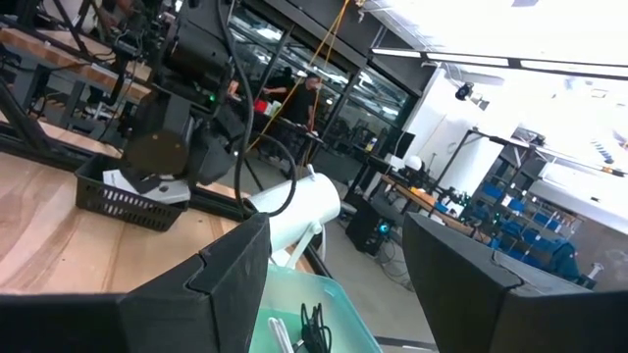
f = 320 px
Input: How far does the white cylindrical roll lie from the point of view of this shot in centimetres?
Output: Seen from the camera, the white cylindrical roll lies at a depth of 52.3 centimetres.
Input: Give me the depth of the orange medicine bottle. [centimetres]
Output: I'd need a view that shows the orange medicine bottle, and this one doesn't.
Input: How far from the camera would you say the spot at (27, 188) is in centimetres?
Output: From where the picture was taken, the spot at (27, 188) is about 43.0 centimetres away.
